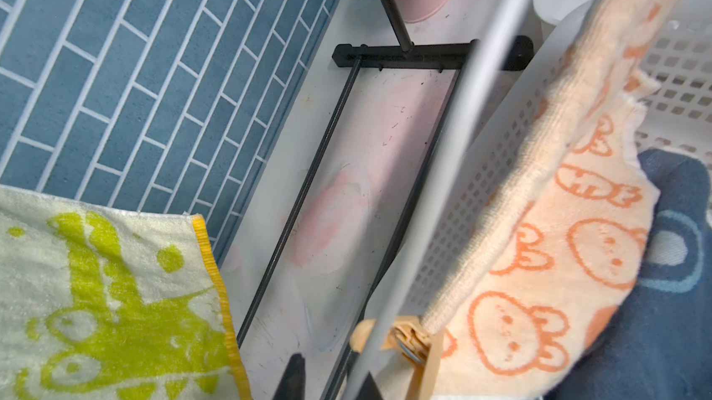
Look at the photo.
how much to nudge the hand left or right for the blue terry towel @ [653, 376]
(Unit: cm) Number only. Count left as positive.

-20.3

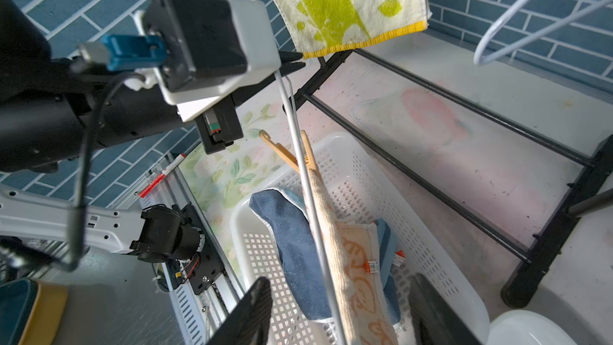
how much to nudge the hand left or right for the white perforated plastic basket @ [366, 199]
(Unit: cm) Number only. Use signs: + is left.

-6.3

